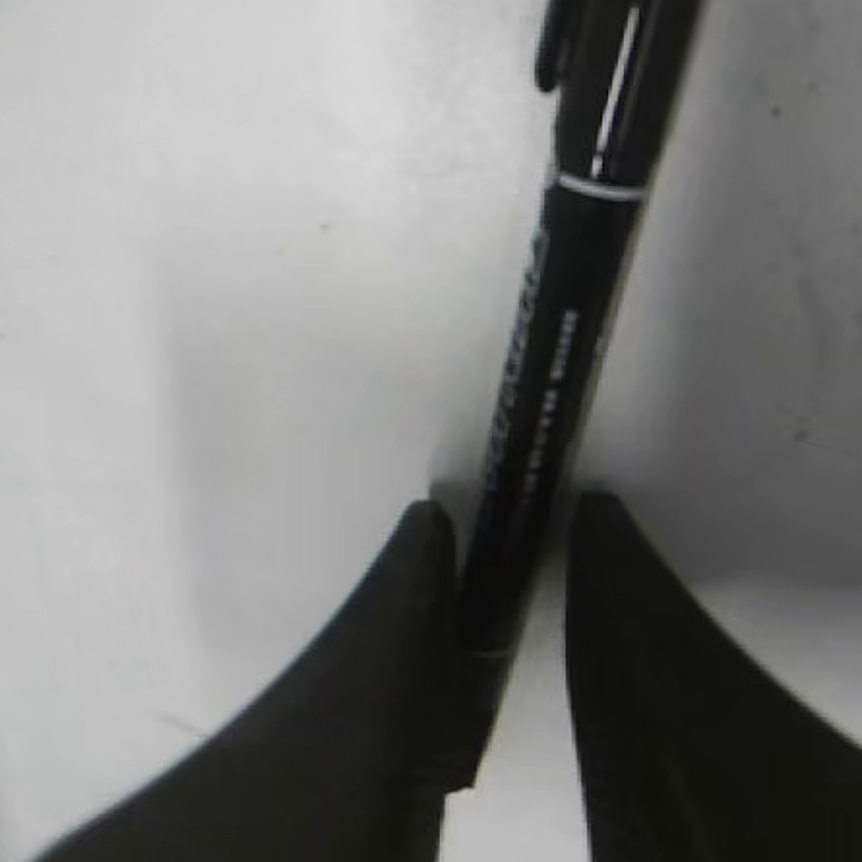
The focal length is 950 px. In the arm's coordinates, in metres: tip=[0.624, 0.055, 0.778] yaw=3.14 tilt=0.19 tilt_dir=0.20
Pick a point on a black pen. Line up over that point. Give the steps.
Black pen: at (624, 2)
Spot straight below the gripper: (512, 573)
Error right in the image ≈ 0.010 m
Error up in the image ≈ 0.068 m
Image right, in the arm's axes = (cos(yaw), sin(yaw)) = (cos(3.14), sin(3.14)) = (-1.000, 0.002)
Image up, in the arm's axes = (-sin(yaw), cos(yaw)) = (-0.002, -1.000)
Move = error right × image right + error up × image up = 0.010 × (-1.000, 0.002) + 0.068 × (-0.002, -1.000) = (-0.010, -0.068) m
New position = tip + move = (0.624, 0.055) + (-0.010, -0.068) = (0.614, -0.013) m
Distance to move = √((-0.010)² + (-0.068)²) = 0.069 m
Lined up already (within 0.02 m)? 0.069 ≥ 0.02, so no
